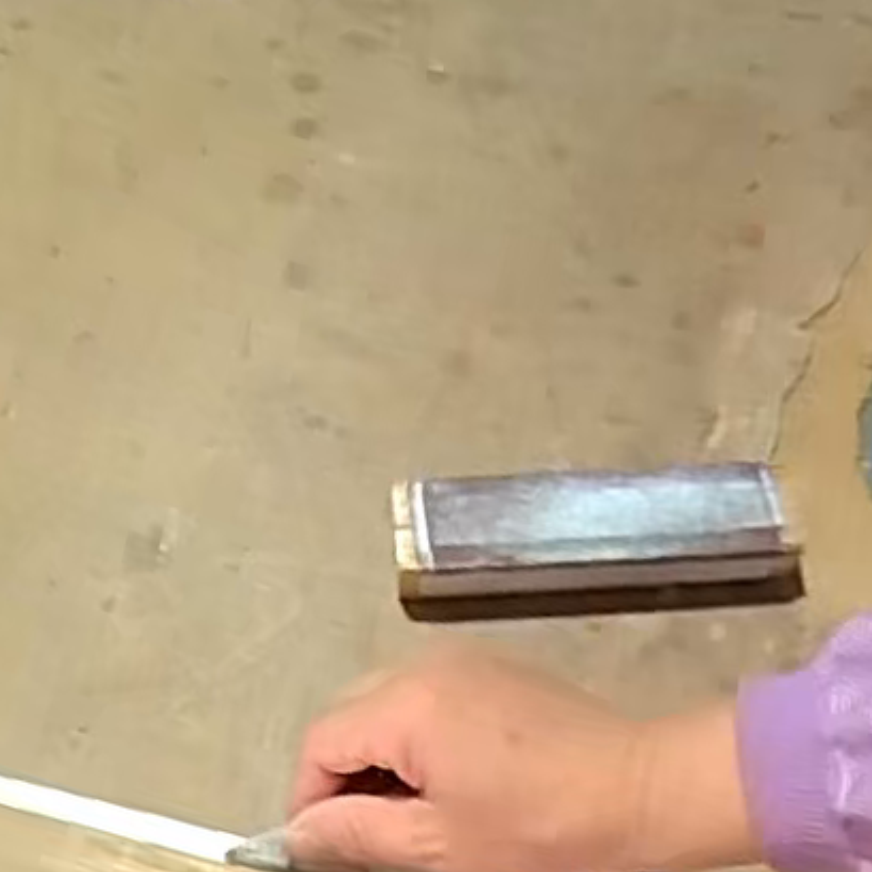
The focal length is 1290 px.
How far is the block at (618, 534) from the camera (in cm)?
51.1
